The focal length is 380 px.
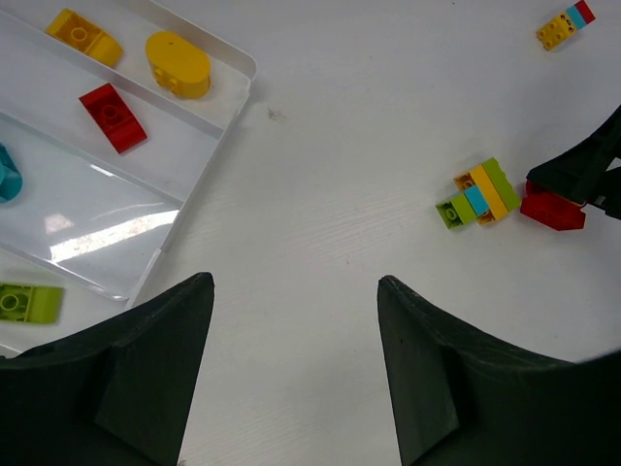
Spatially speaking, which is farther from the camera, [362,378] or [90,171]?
[362,378]

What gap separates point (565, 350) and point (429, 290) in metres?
0.19

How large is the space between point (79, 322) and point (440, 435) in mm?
349

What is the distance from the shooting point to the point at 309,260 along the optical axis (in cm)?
39.5

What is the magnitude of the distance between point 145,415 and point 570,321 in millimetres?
520

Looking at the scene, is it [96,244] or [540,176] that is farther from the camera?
[540,176]

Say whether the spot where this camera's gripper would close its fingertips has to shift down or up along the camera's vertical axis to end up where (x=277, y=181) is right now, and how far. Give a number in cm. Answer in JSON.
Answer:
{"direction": "up", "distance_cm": 7.7}

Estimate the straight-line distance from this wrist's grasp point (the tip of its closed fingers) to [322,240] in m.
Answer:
0.25

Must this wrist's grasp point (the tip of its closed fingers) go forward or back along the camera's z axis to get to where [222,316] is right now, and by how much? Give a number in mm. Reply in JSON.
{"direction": "forward", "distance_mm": 220}

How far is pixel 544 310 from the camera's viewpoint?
1.486 feet

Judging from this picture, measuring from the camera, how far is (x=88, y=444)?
69 mm

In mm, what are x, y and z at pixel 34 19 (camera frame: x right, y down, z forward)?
(-261, -210, 360)

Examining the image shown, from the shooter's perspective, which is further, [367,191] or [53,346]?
[367,191]

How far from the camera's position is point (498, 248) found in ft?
1.47

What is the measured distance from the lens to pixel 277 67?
16.31 inches

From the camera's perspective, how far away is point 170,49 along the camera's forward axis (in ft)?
1.16

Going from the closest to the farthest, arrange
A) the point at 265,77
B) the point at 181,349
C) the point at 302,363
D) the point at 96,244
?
the point at 181,349 < the point at 96,244 < the point at 302,363 < the point at 265,77

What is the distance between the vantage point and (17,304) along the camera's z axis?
30.9 cm

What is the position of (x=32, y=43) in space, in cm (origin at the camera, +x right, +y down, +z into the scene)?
(-26.1, -18.6, 35.6)

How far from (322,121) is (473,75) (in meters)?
0.21

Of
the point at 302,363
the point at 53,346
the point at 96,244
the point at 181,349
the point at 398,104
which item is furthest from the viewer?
the point at 398,104

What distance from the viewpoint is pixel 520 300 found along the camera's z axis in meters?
0.45

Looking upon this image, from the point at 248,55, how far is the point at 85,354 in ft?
1.19

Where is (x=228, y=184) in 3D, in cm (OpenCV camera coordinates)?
(-8.0, -5.5, 38.7)

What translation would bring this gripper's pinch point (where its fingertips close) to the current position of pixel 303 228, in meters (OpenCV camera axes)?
(0.002, -0.028, 0.249)

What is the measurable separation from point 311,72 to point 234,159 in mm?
136

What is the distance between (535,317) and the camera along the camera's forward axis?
0.45 meters
